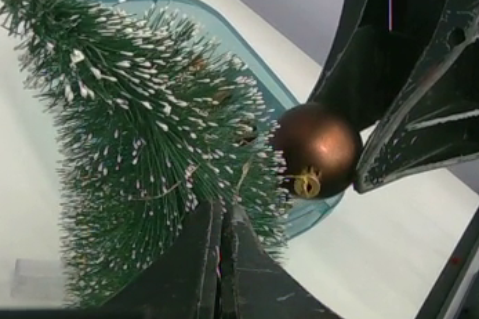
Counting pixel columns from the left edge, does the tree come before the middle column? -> Yes.
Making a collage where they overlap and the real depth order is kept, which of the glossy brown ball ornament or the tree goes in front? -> The tree.
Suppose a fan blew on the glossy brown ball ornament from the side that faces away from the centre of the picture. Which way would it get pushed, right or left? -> Left.
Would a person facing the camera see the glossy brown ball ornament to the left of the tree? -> Yes.
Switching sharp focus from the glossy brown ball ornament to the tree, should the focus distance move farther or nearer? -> Nearer.
